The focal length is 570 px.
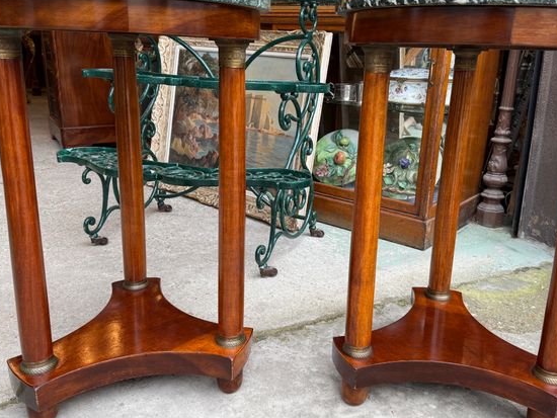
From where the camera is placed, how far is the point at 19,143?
1.13 meters

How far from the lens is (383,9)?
1115 millimetres

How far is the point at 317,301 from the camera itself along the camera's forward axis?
1.95 metres

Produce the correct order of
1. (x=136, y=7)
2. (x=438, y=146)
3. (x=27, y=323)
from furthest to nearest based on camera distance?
(x=438, y=146), (x=27, y=323), (x=136, y=7)

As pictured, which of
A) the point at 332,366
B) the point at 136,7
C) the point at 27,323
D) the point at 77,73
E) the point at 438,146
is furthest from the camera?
the point at 77,73

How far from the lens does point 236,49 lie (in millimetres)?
1222

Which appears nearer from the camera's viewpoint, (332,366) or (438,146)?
(332,366)

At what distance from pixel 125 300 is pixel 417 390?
33.5 inches

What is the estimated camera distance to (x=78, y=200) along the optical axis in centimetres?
303

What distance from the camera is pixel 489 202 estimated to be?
2817 millimetres

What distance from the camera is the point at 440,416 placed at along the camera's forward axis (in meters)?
1.37

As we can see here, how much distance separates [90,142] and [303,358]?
3191 mm

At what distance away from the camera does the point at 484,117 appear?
279 cm

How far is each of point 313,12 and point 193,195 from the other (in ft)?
4.11

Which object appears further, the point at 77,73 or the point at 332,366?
the point at 77,73

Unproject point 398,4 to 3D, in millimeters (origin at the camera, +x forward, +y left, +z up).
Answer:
(1063, -229, 391)

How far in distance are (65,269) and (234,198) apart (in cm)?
113

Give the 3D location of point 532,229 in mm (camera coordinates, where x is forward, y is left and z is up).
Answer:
(2570, -1170, -93)

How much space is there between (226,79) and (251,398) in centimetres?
78

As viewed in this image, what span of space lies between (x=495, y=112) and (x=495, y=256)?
0.90 meters

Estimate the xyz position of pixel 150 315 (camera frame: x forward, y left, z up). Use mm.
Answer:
(1569, 349, -290)

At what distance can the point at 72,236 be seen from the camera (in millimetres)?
2520

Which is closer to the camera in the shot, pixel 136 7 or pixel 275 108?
pixel 136 7
